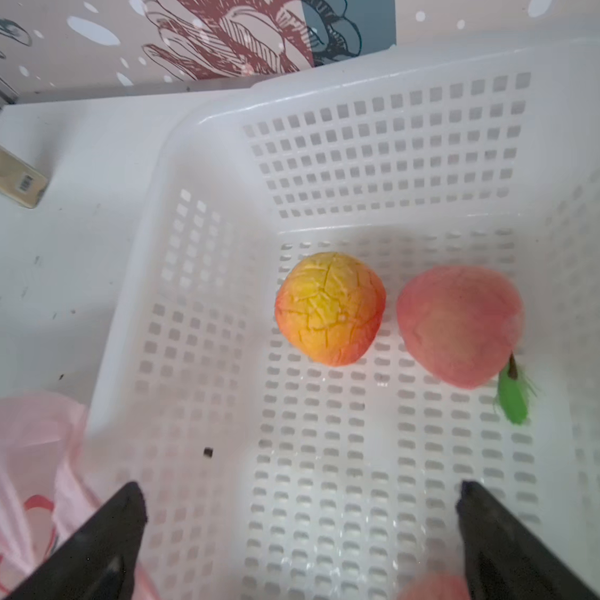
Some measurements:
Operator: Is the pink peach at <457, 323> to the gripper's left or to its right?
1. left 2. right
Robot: 2
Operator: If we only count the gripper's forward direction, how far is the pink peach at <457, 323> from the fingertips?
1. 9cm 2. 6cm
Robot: 1
